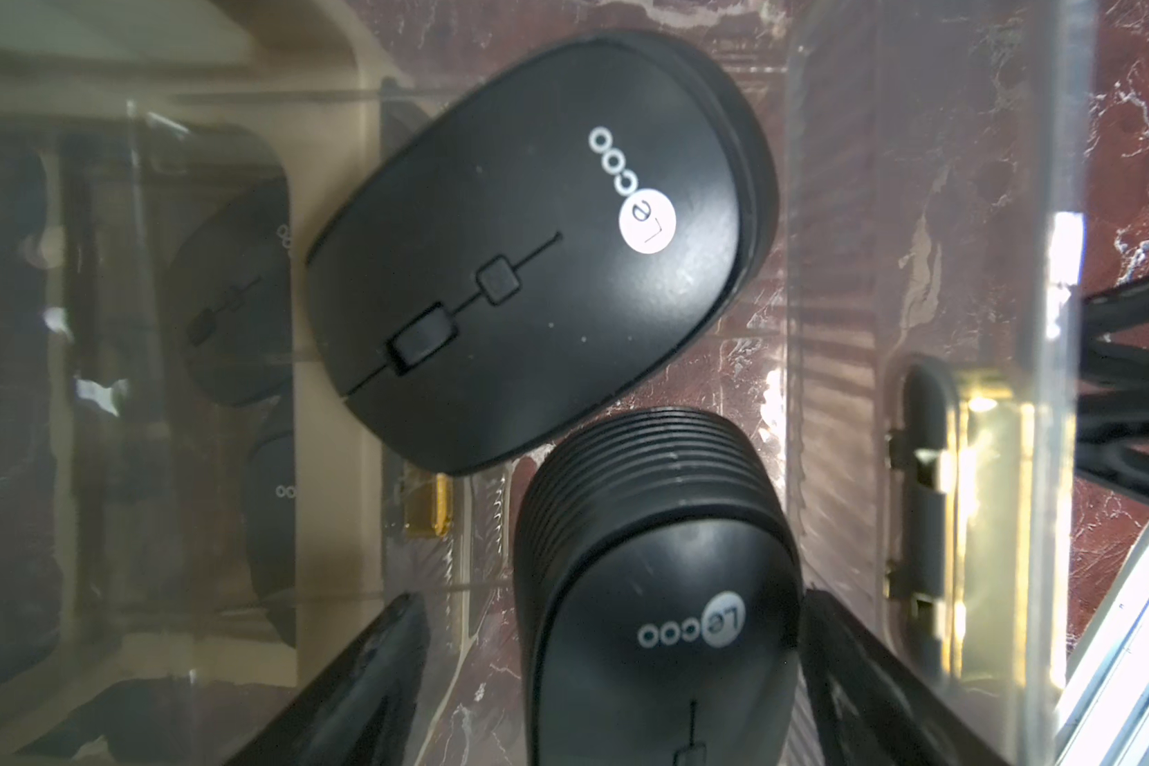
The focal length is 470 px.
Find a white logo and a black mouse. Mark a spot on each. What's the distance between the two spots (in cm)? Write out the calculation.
White logo: pixel (720, 625), depth ≈ 9.1 cm
Black mouse: pixel (559, 234), depth ≈ 8.0 cm
Difference across the image ≈ 7.6 cm
Depth difference = 9.1 − 8.0 = 1.1 cm
Distance = √(difference across the image² + depth difference²) = √(7.6² + 1.1²) = 7.7 cm
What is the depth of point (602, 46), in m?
0.077
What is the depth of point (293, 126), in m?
0.104
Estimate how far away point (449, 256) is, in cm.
8.3
